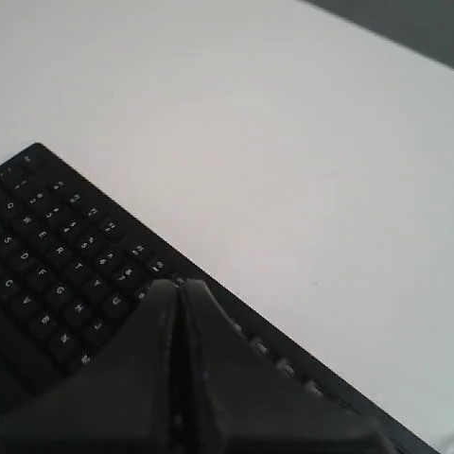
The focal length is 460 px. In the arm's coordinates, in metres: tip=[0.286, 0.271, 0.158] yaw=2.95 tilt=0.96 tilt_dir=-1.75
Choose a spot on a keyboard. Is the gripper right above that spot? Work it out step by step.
Keyboard: pixel (12, 266)
Spot straight below the gripper: (171, 446)
Offset right in the image: about -0.107 m
Offset up in the image: about 0.105 m
Image right, in the arm's axes = (cos(yaw), sin(yaw)) = (cos(2.95), sin(2.95)) = (-0.982, 0.190)
Image up, in the arm's axes = (-sin(yaw), cos(yaw)) = (-0.190, -0.982)
Move = offset right * image right + offset up * image up = -0.107 * (-0.982, 0.190) + 0.105 * (-0.190, -0.982) = (0.085, -0.123) m
Goal = tip + move = (0.286, 0.271) + (0.085, -0.123) = (0.371, 0.148) m
Distance to move = sqrt(0.085^2 + (-0.123)^2) = 0.150 m
Lined up (within 0.02 m)? 0.150 >= 0.02, so no
